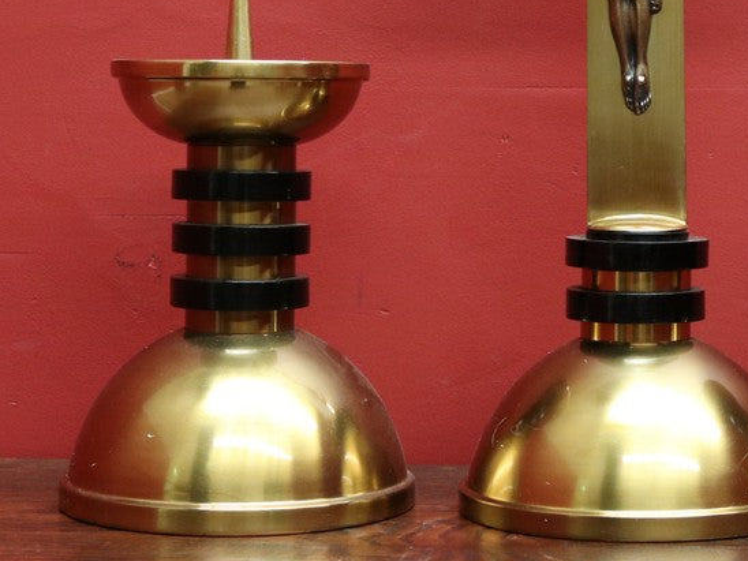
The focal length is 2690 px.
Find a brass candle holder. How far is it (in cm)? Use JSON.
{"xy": [240, 335], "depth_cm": 94.7}
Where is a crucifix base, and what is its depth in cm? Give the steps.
Position in the image: (636, 416)
Edge pixels: (598, 231), (661, 539)
Span in pixels = √((661 − 598)² + (539 − 231)²) = 314 px
Actual span ≈ 10.8 cm
Depth = focal length × actual span / span in pixels = 2690 × 10.8 / 314 = 92.5 cm
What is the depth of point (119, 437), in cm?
93.0
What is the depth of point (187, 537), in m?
0.910
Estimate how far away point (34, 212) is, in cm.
107.3
